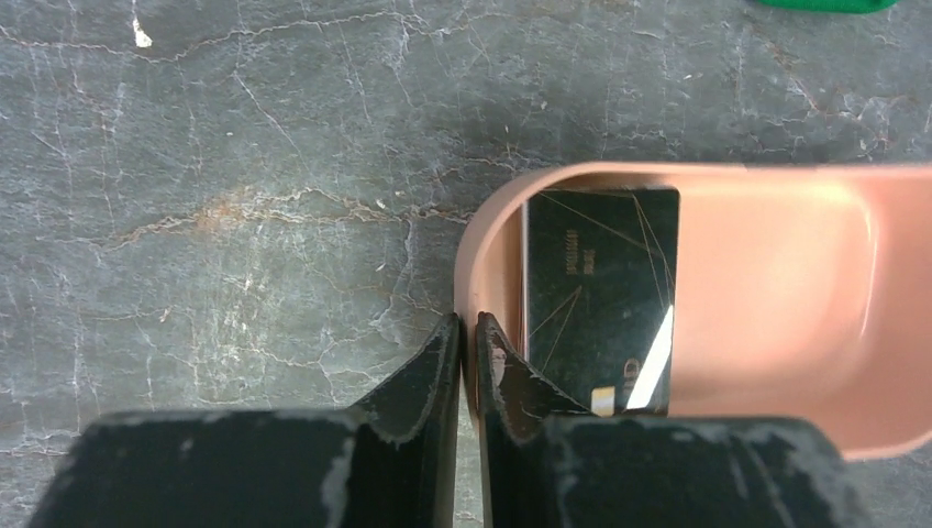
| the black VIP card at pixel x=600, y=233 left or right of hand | right |
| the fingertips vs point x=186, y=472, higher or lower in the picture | higher |
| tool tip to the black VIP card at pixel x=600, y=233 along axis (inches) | 0.9 |
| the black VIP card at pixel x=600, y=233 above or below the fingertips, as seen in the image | above |
